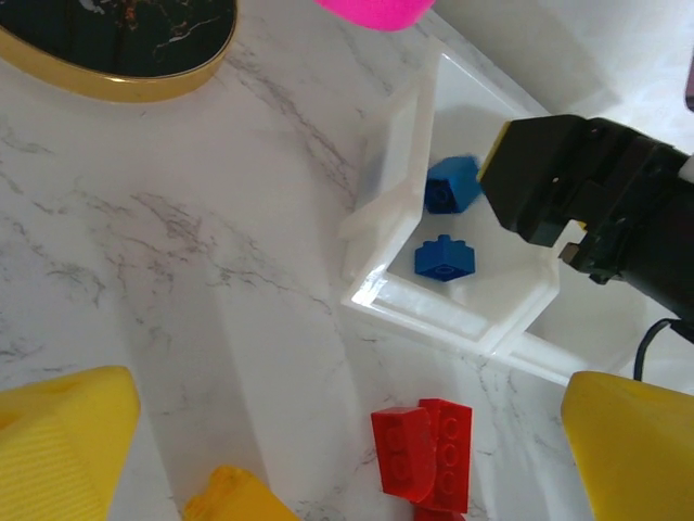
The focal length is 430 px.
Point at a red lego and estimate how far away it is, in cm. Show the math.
Pixel: (401, 428)
Edge pixels: (377, 459), (434, 450)
Size in the image = sqrt((434 - 377)^2 + (459 - 450)^2) = 58 px
Real size ≈ 3.6 cm
Depth = focal length * real size / size in the image = 430 * 3.6 / 58 = 26.7 cm
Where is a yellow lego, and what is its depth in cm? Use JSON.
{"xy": [234, 496], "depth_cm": 18.4}
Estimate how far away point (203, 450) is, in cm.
21.0
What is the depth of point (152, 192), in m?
0.231
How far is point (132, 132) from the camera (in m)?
0.234
